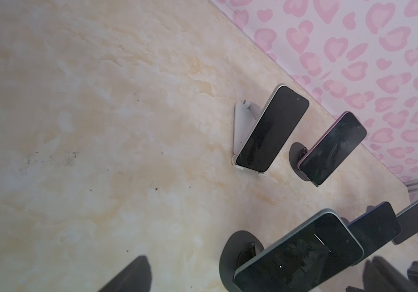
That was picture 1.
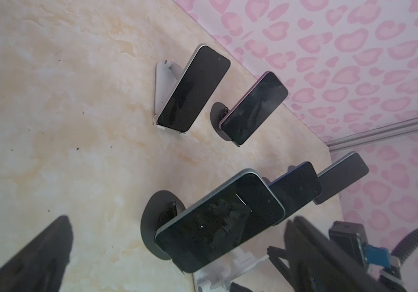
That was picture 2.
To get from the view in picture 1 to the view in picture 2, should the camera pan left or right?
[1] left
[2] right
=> [2] right
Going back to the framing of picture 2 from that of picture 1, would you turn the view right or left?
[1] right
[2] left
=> [1] right
